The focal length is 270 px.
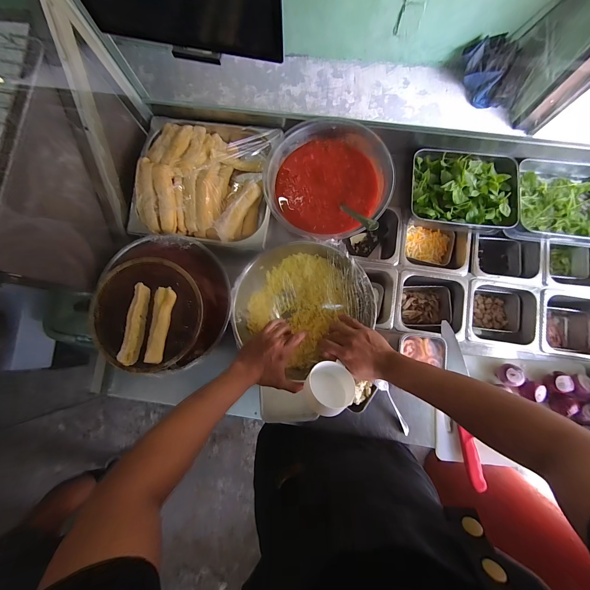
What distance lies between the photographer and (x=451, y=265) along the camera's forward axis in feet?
2.352

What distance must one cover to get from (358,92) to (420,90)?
37.1 cm

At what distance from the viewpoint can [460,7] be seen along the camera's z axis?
1.277 metres

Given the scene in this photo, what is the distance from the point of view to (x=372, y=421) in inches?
25.72

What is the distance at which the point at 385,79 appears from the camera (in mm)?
1600

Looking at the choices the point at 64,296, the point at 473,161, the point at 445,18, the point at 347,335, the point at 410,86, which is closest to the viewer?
the point at 347,335

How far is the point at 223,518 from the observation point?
1361 millimetres

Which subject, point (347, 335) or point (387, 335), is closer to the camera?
point (347, 335)

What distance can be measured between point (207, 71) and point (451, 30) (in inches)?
52.80

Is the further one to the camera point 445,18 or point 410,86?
point 410,86

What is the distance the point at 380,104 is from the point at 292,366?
169.0cm

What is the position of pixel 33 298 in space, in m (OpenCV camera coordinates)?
(-1.112, 0.016, 1.141)

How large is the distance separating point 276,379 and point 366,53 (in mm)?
1956

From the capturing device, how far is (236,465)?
1400 mm

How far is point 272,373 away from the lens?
54.5 centimetres

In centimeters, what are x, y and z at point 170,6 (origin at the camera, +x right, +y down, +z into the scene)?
(-27.9, -64.3, 59.9)

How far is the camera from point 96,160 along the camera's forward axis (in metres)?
0.579

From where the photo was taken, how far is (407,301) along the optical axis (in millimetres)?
756

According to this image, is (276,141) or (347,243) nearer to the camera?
(276,141)

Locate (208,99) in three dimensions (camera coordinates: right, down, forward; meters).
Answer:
(-0.538, -1.209, 1.661)

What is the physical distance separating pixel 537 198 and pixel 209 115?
2.865ft

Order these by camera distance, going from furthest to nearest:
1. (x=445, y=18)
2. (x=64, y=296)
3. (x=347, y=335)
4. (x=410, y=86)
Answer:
(x=410, y=86) > (x=445, y=18) > (x=64, y=296) > (x=347, y=335)

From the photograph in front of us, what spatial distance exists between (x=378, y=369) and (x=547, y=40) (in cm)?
191.7
